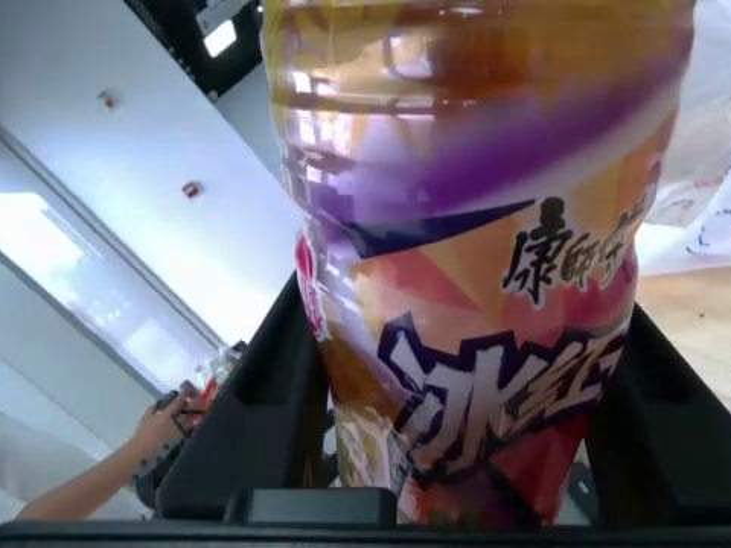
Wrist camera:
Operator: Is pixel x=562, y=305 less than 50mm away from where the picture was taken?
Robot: No
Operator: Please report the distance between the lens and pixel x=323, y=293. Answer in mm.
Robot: ~79mm
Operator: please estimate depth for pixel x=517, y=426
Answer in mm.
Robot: ~79mm
